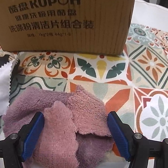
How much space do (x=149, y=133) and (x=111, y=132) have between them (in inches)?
2.31

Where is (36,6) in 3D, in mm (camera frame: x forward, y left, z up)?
(108, 57, 98)

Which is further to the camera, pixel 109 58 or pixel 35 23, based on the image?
pixel 109 58

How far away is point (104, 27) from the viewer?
0.131 m

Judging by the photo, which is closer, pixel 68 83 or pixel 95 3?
pixel 95 3

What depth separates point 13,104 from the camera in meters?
0.114

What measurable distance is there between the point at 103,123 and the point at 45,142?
60 millimetres

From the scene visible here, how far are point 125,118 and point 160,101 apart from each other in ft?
0.210

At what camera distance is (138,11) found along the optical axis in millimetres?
292

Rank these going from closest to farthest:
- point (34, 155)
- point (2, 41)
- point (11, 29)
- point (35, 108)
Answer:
1. point (34, 155)
2. point (35, 108)
3. point (11, 29)
4. point (2, 41)

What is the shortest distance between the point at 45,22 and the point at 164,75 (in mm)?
204

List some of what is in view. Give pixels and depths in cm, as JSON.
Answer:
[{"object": "crumpled purple towel", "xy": [62, 122], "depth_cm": 10.0}]

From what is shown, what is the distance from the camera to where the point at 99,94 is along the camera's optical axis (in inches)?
5.65

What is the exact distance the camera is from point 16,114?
4.40 inches

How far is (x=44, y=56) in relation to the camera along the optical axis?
0.595 ft

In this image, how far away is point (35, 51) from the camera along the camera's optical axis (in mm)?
190

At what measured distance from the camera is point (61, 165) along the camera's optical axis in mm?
80

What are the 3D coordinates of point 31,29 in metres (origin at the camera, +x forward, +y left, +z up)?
(0.141, 0.077, 0.082)
